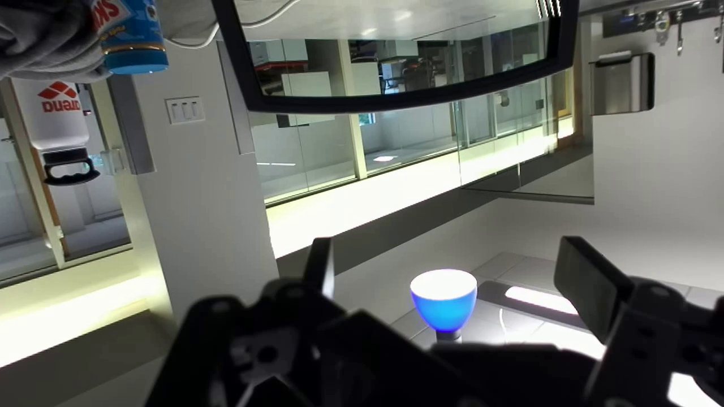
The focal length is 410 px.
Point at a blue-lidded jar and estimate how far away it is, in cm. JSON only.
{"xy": [126, 42], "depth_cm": 50.1}
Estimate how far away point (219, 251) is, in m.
2.04
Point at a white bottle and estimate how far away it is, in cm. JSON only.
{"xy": [54, 119], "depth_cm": 72.7}
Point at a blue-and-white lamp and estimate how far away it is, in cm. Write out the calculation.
Pixel: (444, 303)
Opposite edges: (413, 304), (475, 304)
Span in pixels = 475 - 413 = 62 px
Real span ≈ 19.1 cm
Depth = focal length * real span / span in pixels = 410 * 19.1 / 62 = 126.3 cm
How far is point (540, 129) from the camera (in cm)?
455.5
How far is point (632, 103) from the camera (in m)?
2.94
